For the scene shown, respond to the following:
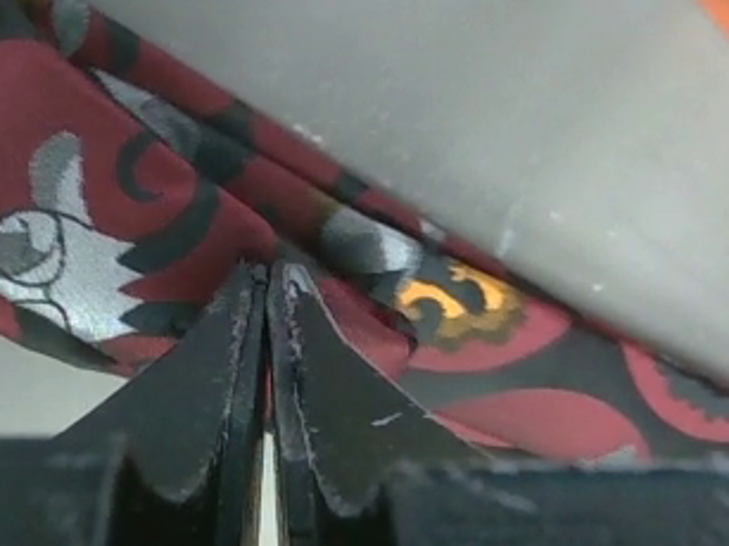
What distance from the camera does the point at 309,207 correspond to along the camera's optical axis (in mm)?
172

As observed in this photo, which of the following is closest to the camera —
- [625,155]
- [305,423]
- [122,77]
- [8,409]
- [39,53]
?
[305,423]

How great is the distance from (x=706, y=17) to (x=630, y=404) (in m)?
0.085

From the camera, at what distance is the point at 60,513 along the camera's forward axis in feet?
0.112

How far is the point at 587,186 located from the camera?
202 mm

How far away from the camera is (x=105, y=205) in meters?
0.137

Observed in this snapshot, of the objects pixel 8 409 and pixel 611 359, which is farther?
pixel 611 359

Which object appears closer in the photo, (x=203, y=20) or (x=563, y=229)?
(x=203, y=20)

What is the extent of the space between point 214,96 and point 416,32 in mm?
41

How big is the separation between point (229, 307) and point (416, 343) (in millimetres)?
74

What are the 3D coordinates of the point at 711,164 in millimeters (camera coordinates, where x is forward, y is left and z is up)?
(211, -75, 24)

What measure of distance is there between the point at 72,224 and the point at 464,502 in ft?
0.373

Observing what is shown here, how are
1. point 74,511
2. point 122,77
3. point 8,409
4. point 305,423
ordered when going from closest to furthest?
point 74,511 < point 305,423 < point 122,77 < point 8,409

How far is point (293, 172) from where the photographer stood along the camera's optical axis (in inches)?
6.86

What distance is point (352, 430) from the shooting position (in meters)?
0.084

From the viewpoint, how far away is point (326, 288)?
0.551ft

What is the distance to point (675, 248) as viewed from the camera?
0.217 m

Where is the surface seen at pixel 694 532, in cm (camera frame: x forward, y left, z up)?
(3.5, -1.1, -0.9)

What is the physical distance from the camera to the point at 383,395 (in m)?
0.094

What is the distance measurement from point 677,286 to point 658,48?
57mm

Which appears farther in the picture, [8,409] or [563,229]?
[563,229]

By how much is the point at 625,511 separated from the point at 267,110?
0.475 feet

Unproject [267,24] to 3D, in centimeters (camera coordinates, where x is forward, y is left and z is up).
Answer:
(16.4, 1.8, 4.5)
